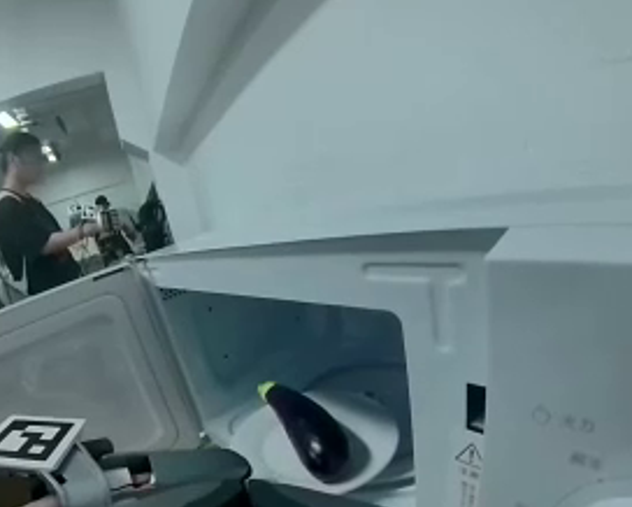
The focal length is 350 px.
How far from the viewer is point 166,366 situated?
1.114 ft

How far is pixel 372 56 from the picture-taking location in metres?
0.584

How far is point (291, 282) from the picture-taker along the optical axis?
0.177 meters

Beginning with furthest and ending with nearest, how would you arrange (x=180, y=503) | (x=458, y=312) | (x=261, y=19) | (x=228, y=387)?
(x=261, y=19) → (x=228, y=387) → (x=458, y=312) → (x=180, y=503)

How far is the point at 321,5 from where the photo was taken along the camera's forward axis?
64.4cm

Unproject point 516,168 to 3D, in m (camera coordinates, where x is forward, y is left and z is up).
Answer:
(0.428, -0.252, 0.110)

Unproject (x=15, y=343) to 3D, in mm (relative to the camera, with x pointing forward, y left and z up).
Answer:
(250, 283, -77)

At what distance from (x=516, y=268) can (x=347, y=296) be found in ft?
0.287

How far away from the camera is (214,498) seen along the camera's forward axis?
7.9 cm

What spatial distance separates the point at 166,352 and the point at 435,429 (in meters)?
0.297

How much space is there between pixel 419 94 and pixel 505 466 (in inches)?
21.47

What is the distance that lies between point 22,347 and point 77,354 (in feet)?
0.185

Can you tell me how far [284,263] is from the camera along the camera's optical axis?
17.6 centimetres

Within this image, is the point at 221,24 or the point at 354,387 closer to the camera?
the point at 354,387

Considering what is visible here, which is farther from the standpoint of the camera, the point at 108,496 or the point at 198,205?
the point at 198,205

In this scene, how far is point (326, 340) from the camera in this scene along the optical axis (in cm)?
50.9

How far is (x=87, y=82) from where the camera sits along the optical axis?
216.6 centimetres

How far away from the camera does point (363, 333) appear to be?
51.1cm

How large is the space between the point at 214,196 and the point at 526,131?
157.6 centimetres

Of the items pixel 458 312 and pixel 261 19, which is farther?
pixel 261 19

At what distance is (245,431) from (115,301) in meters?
0.196

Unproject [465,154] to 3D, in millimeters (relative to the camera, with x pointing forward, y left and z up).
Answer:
(489, -210, 140)

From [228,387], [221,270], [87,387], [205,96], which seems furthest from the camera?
[205,96]
